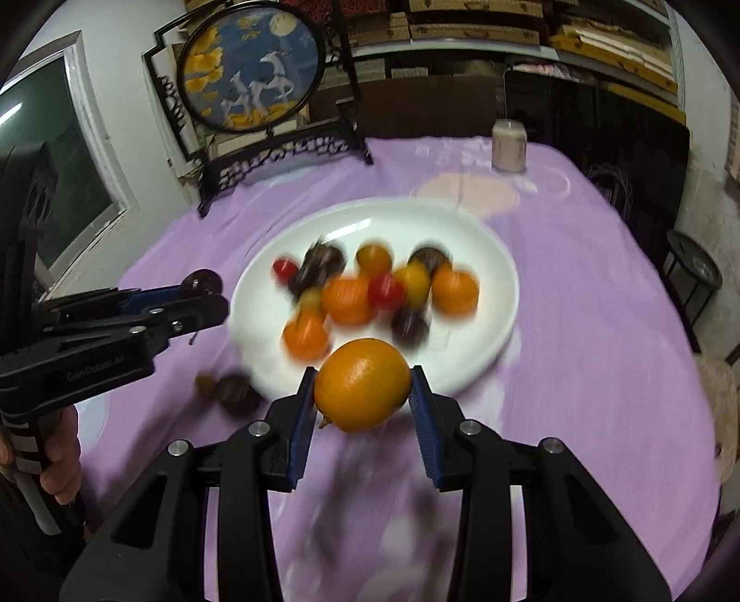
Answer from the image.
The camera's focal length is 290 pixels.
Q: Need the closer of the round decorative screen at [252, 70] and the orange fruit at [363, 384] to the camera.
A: The orange fruit
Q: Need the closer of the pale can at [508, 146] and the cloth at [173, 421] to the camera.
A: The cloth
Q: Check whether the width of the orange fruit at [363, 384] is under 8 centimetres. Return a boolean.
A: True
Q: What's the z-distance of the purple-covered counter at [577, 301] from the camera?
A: Approx. 21.3 centimetres
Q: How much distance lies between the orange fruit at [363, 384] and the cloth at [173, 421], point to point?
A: Approx. 21.4 centimetres
